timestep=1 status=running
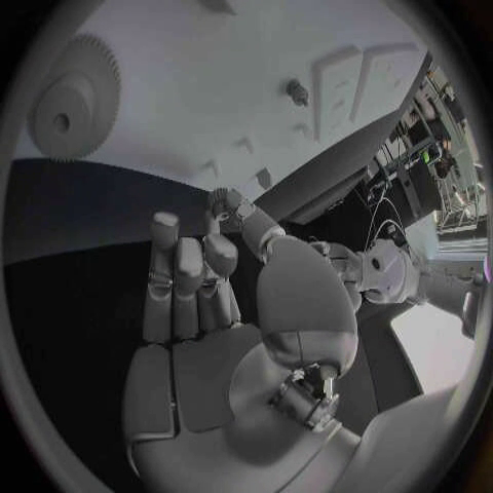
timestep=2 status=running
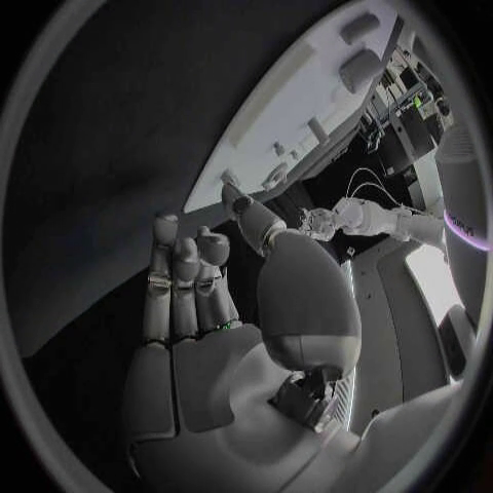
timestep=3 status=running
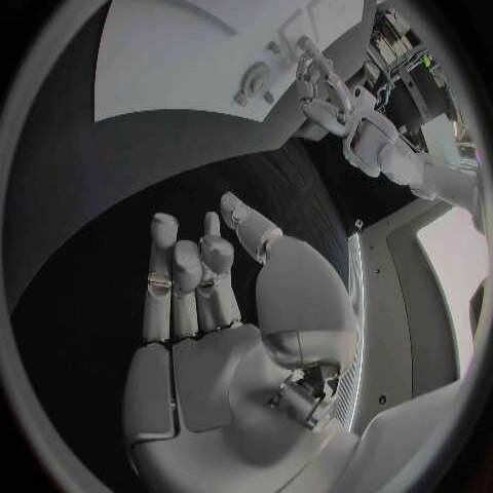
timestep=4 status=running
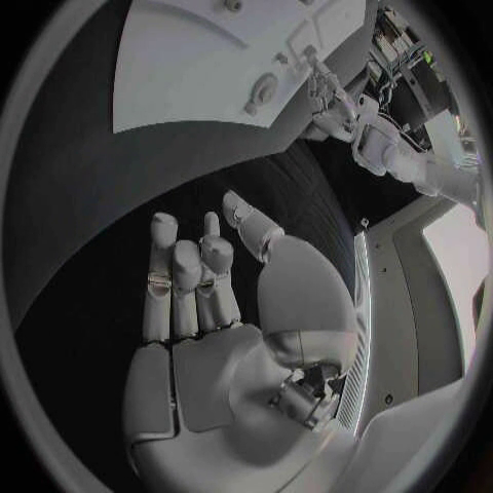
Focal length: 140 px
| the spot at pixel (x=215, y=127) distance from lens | 23.0 centimetres |
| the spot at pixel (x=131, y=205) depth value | 20.8 centimetres |
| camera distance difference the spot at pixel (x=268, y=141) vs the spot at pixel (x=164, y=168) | 25.6 centimetres |
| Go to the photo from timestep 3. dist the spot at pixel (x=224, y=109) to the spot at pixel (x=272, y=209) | 113.4 centimetres |
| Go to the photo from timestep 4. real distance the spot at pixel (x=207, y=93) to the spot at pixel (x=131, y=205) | 20.3 centimetres |
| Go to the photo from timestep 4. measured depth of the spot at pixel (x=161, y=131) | 15.1 centimetres |
